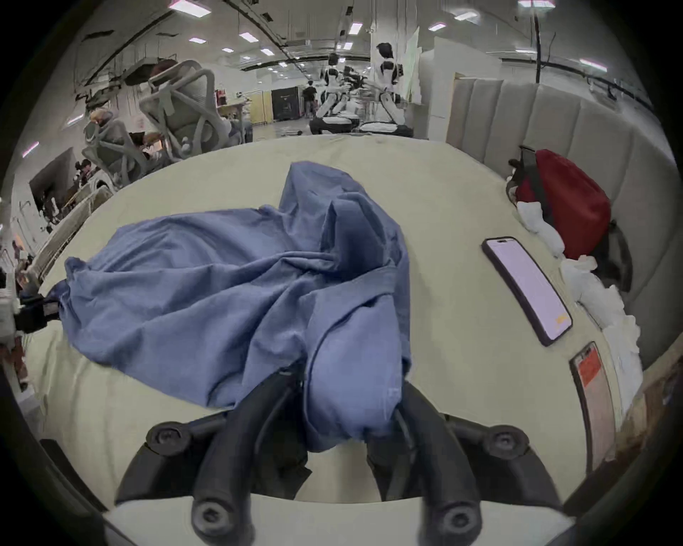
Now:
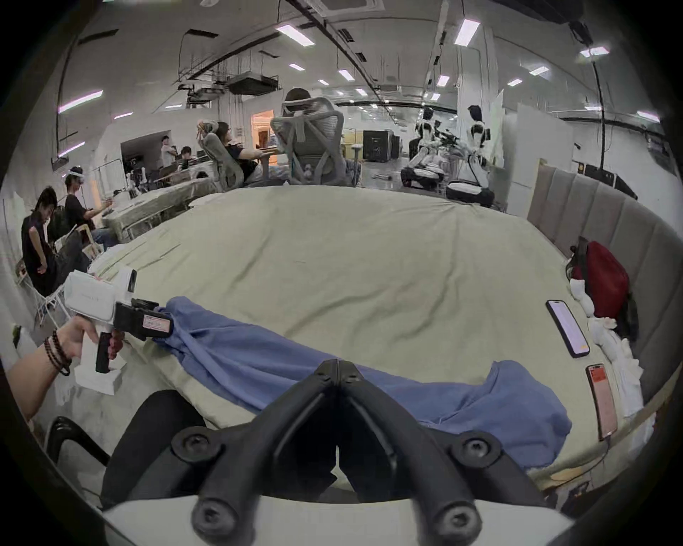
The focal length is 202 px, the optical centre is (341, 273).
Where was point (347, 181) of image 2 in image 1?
[233, 144]
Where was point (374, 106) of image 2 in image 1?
[283, 64]
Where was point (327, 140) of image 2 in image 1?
[200, 104]
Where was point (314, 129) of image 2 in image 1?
[183, 97]
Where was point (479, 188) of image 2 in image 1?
[394, 125]
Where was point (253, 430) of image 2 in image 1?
on the gripper
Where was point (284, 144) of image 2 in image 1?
[157, 123]
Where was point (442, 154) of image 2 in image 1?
[356, 100]
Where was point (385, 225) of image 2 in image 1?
[226, 181]
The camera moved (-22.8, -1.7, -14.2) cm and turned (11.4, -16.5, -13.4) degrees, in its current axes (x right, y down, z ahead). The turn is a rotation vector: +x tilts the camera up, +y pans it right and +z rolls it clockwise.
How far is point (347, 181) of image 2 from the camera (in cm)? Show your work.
Same point in image 1: (233, 144)
Lens distortion: too large to triangulate
Depth by eye: about 146.5 cm
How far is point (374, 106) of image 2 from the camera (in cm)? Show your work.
Same point in image 1: (283, 64)
Lens distortion: too large to triangulate
Depth by eye: about 549.3 cm
